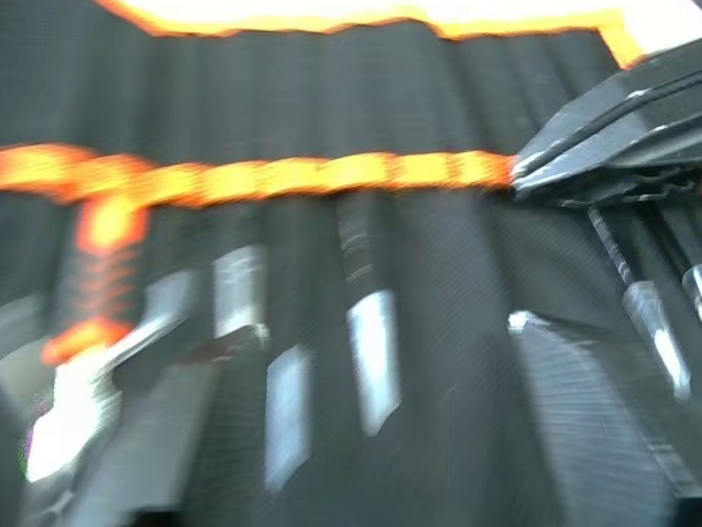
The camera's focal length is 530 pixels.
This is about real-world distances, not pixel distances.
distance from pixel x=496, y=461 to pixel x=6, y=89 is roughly 15.8cm
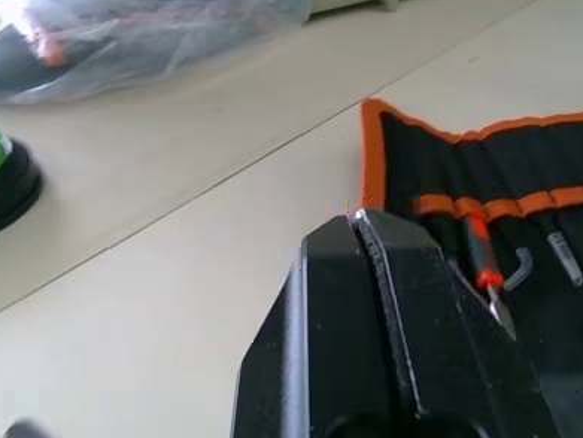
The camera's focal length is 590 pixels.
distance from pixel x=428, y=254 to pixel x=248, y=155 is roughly 25.1cm
